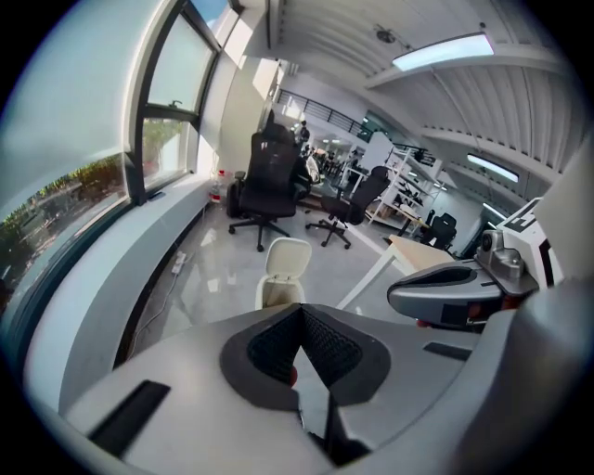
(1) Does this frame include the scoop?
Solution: no
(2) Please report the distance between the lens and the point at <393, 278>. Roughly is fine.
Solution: about 1.6 metres
